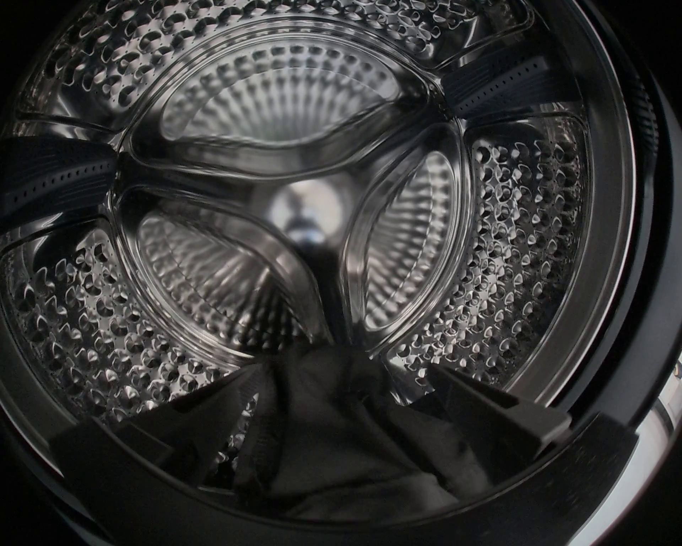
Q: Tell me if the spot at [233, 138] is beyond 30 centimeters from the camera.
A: No
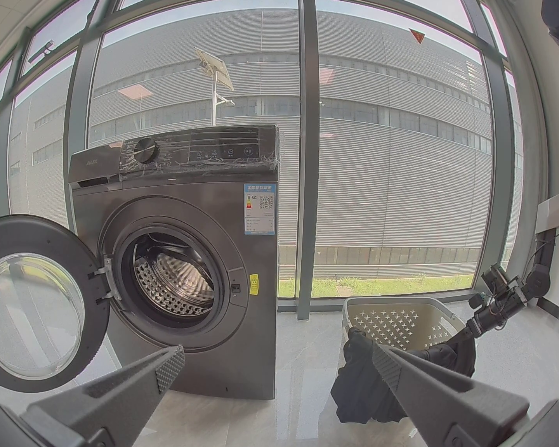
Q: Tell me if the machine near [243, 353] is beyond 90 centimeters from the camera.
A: No
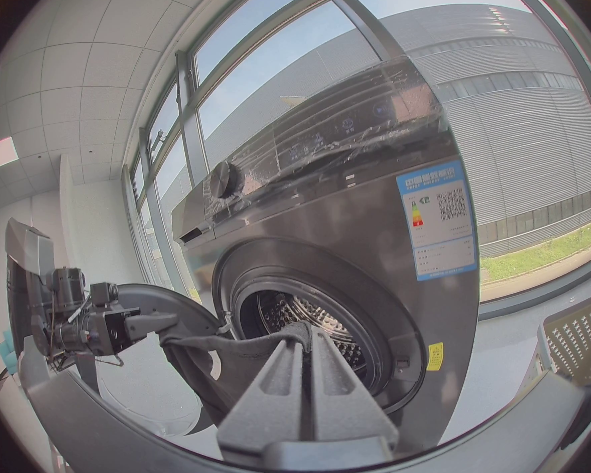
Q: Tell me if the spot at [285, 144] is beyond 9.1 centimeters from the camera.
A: Yes
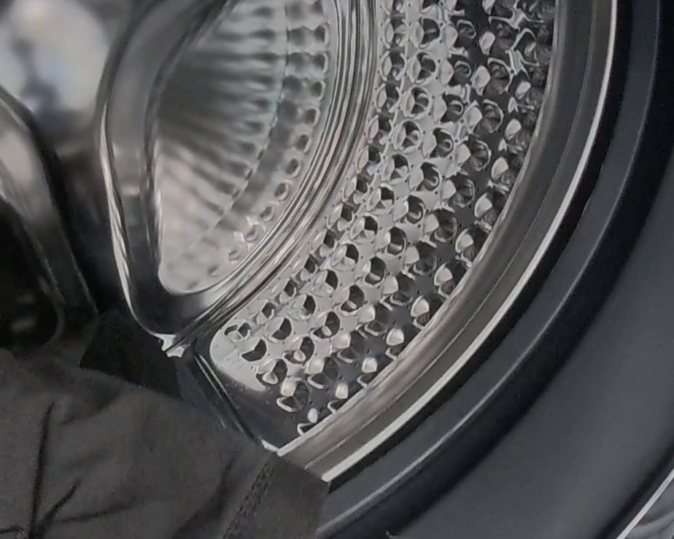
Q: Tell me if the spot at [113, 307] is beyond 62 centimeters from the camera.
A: No
